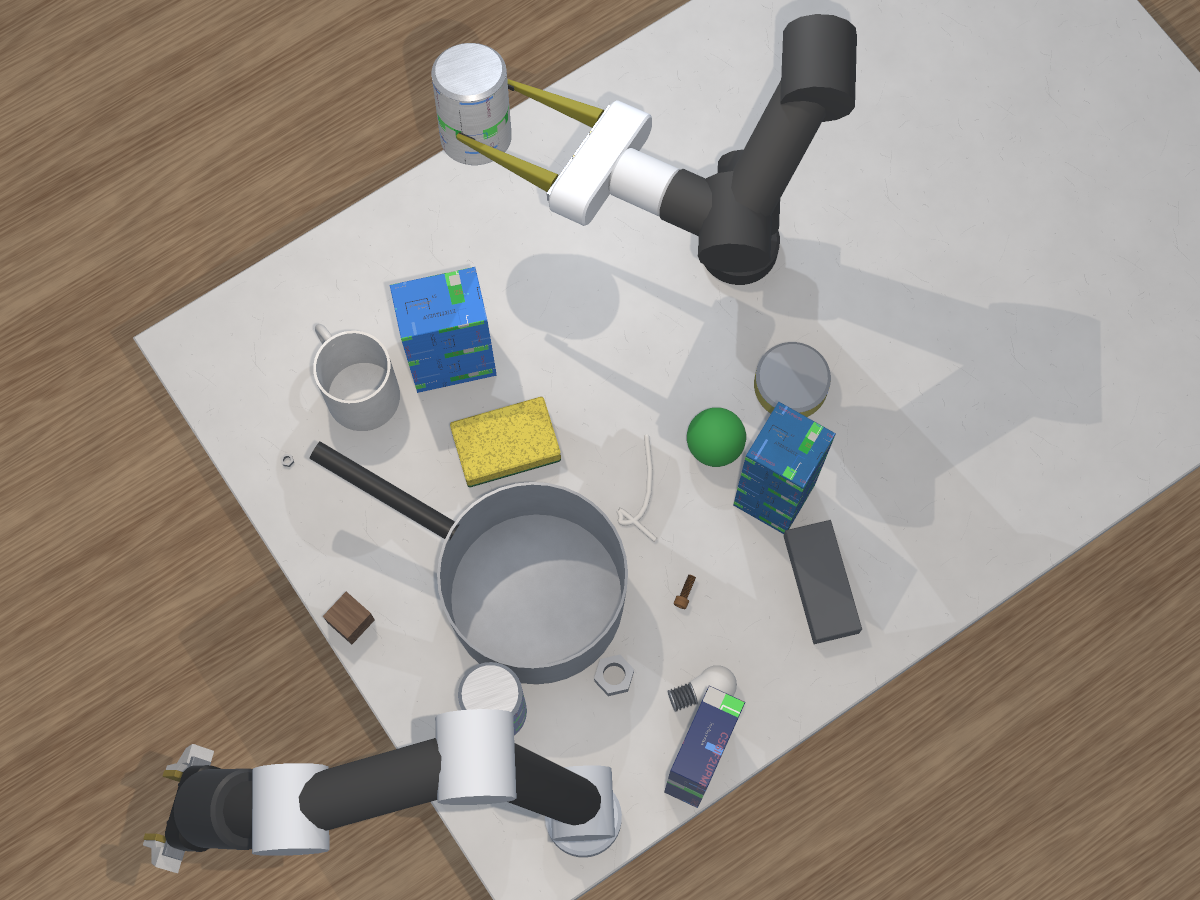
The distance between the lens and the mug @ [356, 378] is 2.08 m.
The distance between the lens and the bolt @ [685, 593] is 2.00 m.
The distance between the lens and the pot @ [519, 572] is 2.01 m.
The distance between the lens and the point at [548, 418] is 2.03 m.
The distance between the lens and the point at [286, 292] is 2.11 m.
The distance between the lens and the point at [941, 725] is 2.69 m.
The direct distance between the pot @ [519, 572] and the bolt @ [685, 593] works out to 0.19 m.
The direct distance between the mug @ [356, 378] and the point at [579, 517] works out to 0.31 m.
